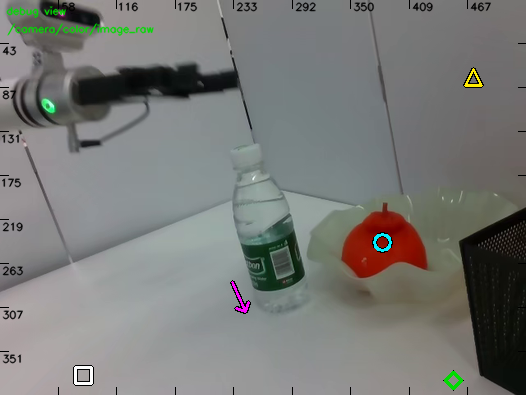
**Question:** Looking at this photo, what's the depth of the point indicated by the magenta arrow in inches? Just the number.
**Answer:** 22.1

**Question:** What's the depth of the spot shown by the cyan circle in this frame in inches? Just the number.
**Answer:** 20.4

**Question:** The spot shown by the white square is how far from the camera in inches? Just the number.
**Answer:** 20.3

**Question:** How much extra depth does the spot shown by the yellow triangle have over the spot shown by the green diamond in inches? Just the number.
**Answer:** 6.0

